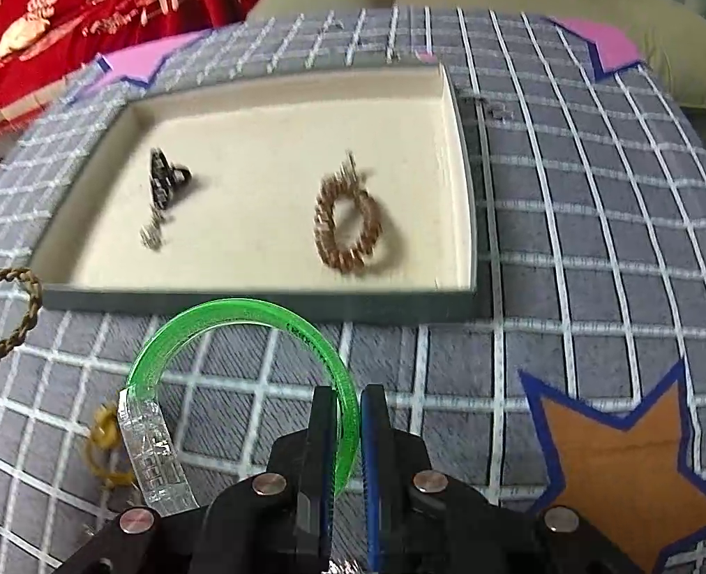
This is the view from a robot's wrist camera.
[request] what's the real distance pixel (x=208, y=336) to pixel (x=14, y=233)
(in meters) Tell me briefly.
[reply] The straight-line distance between pixel (x=208, y=336) and pixel (x=14, y=233) is 0.267 meters.
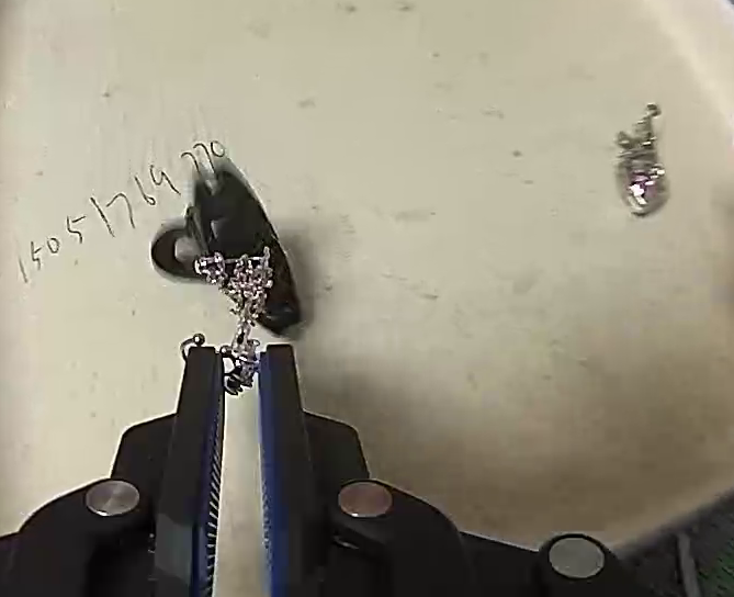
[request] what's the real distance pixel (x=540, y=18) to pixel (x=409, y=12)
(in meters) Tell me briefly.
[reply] The straight-line distance between pixel (x=540, y=18) and pixel (x=409, y=12) is 0.053 meters.
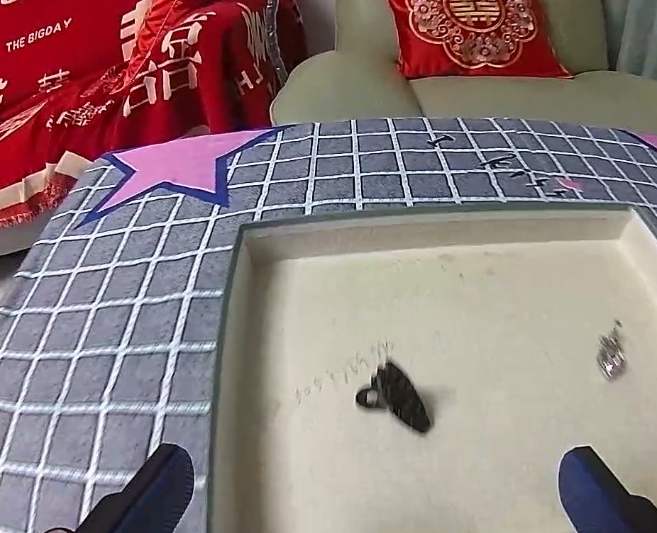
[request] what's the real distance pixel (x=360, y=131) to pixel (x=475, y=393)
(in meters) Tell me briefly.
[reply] The straight-line distance between pixel (x=360, y=131) and pixel (x=475, y=393) is 0.318 meters.
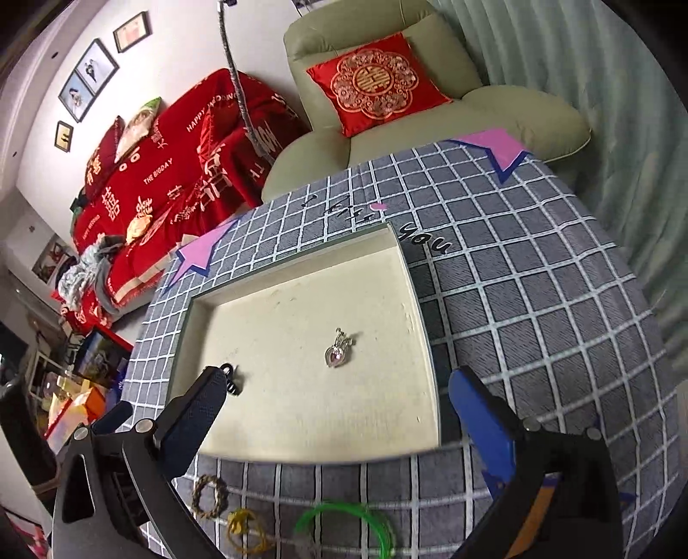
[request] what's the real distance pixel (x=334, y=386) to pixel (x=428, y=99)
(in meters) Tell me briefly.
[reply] The straight-line distance between pixel (x=334, y=386) and pixel (x=428, y=99) is 0.935 meters.
